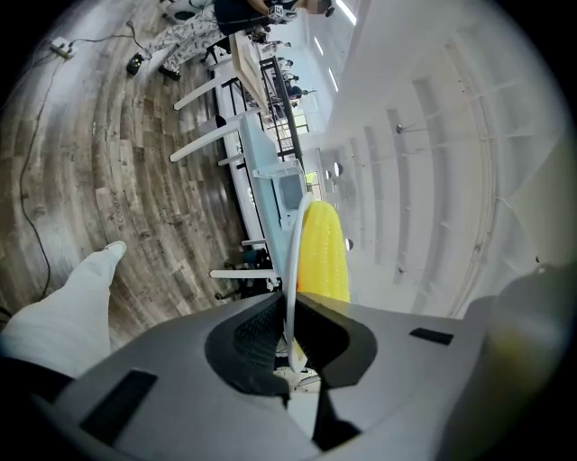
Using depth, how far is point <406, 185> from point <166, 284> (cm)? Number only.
527
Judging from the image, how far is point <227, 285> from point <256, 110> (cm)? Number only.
216
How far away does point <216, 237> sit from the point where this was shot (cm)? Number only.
138
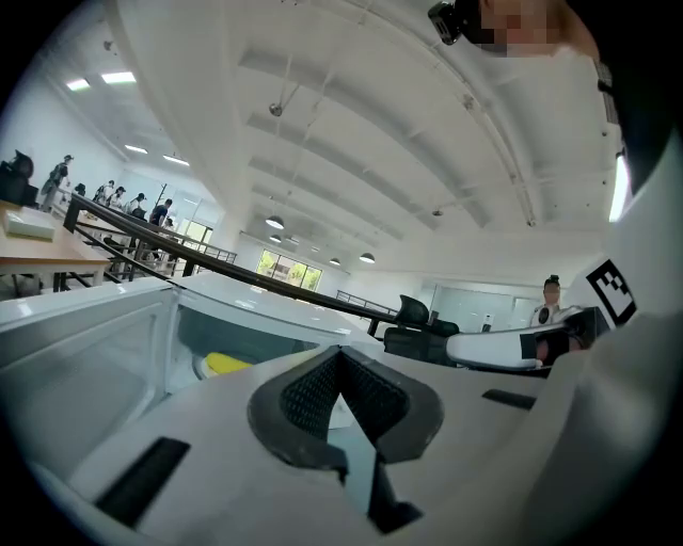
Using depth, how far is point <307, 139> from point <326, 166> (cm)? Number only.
87
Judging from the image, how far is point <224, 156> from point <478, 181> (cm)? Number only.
541
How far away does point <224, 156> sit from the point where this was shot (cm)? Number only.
270
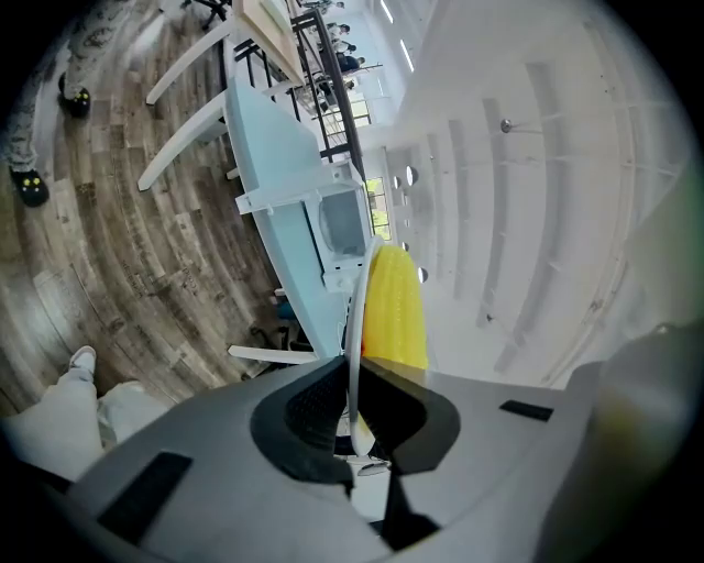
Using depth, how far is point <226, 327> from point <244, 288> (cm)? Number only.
33
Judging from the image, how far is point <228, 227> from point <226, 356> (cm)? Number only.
92
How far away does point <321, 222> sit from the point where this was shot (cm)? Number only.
69
